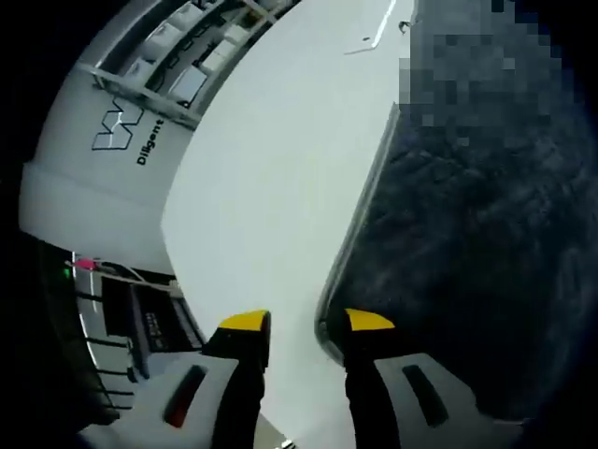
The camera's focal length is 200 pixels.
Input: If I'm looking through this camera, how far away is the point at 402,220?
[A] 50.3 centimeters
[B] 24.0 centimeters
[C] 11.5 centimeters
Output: C
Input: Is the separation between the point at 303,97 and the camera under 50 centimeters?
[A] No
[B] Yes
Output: B
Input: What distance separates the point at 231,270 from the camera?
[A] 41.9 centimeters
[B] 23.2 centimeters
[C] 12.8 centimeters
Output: B
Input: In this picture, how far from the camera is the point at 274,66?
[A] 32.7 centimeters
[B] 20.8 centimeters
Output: A
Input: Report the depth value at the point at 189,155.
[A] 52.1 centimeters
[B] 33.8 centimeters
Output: A
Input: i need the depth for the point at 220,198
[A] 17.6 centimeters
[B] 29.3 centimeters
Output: B
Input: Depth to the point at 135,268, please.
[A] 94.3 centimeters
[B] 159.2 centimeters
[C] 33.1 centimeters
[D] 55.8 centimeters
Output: B
